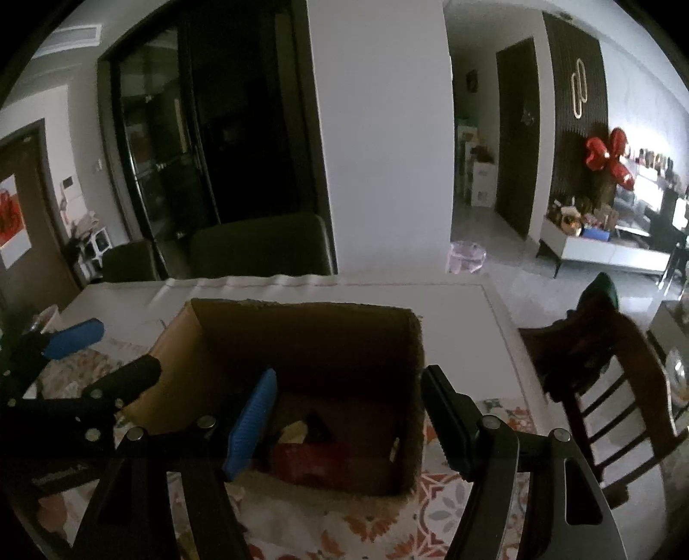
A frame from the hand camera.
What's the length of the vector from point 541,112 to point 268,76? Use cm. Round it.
216
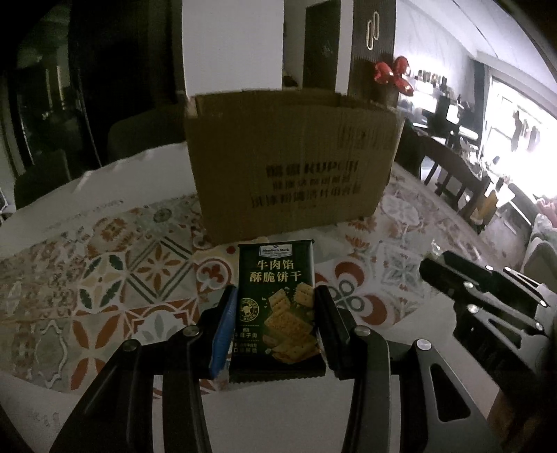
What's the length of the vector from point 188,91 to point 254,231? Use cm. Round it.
119
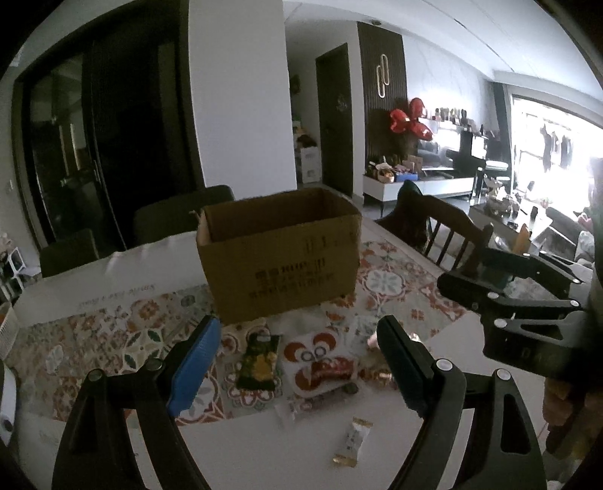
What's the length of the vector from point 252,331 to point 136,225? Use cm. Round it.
58
